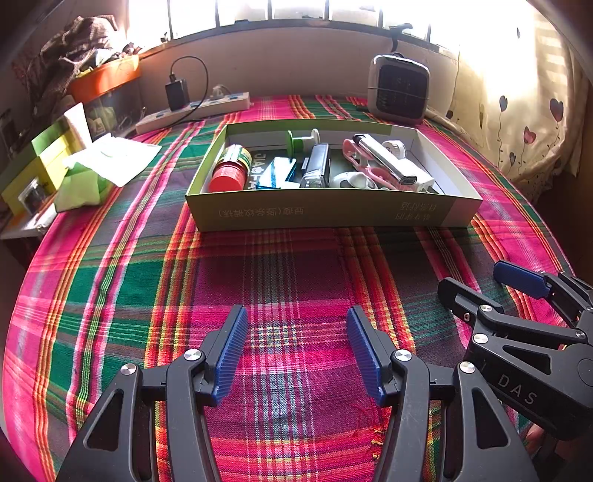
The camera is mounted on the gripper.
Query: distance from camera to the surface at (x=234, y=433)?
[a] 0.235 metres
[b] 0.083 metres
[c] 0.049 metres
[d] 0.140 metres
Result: b
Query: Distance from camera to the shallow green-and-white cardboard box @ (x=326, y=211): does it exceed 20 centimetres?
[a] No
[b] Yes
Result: a
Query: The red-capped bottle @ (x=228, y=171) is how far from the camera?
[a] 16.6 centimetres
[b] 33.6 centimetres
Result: a
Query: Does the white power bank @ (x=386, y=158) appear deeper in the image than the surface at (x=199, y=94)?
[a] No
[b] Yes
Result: a
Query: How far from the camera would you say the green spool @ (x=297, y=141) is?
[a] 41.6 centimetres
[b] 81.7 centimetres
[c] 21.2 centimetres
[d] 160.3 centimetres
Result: c
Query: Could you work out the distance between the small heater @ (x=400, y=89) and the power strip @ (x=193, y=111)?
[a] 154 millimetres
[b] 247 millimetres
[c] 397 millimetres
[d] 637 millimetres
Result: c
